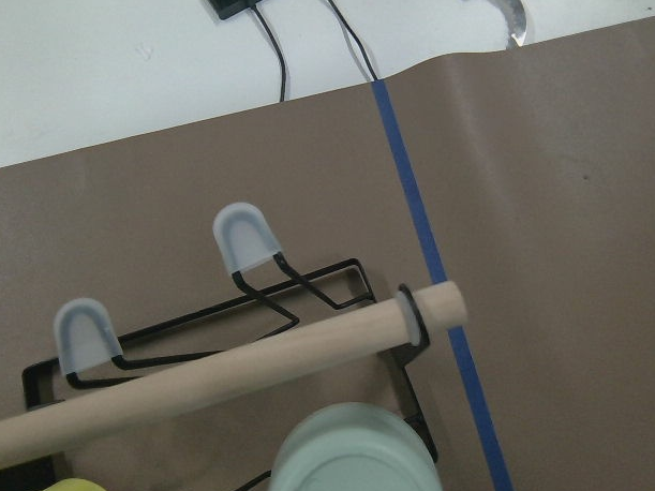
Operator: What's the distance to the surface at 460,466 from the camera position?
Robot: Roughly 29.1 cm
Operator: Please report the distance between the lens and the surface at 298,465.
Robot: Roughly 15.9 cm
Operator: Is the surface at 453,377 further away from the camera than the surface at 444,118?
Robot: No
Operator: Depth reading at the surface at 429,254?
Robot: Roughly 33.0 cm
Operator: I'd like the distance from the camera to the surface at 641,145.
Robot: Roughly 34.1 cm
Operator: Distance of the surface at 57,391 from the lens?
Robot: Roughly 32.5 cm
